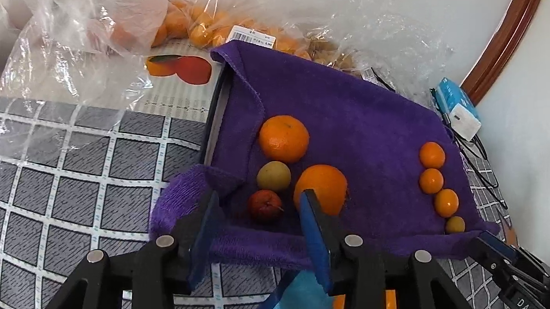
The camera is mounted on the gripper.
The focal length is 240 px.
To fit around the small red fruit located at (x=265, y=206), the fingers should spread 2 cm.
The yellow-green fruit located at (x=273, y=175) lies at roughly 17 cm from the camera.
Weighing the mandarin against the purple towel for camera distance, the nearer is the mandarin.
